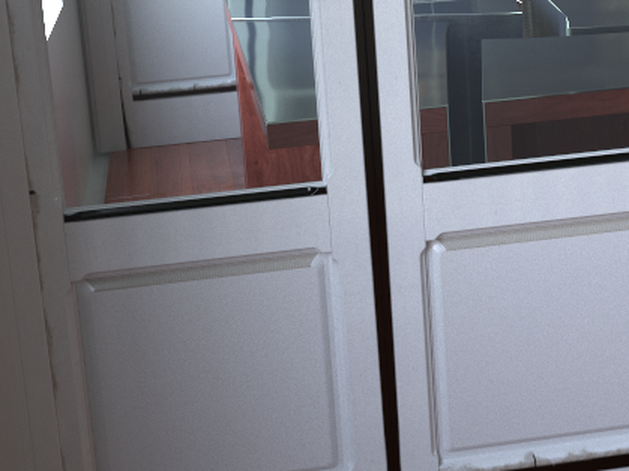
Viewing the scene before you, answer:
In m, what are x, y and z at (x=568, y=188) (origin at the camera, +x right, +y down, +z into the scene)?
(0.40, -0.07, 2.10)

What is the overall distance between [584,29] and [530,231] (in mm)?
338

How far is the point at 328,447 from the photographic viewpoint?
221 cm

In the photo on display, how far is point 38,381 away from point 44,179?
32 centimetres

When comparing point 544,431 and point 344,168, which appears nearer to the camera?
point 344,168

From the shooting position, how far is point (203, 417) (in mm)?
2166

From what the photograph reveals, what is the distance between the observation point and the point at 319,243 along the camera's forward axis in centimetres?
208

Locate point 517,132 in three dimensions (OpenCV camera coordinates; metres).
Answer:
(0.32, -0.16, 2.08)

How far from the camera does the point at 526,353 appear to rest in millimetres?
2199

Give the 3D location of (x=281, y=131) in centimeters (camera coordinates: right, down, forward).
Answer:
(-5, -16, 204)

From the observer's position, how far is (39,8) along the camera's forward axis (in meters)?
1.93

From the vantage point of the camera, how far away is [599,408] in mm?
2247

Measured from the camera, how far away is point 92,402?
214 cm

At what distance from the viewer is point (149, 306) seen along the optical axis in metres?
2.10

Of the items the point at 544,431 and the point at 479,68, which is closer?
the point at 479,68

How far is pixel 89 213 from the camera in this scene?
203 centimetres

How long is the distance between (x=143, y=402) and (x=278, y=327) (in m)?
0.24

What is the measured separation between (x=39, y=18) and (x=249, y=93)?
13.0 inches

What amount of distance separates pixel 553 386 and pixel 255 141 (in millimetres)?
647

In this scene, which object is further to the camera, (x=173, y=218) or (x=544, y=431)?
(x=544, y=431)

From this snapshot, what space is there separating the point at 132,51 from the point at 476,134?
1.79 feet
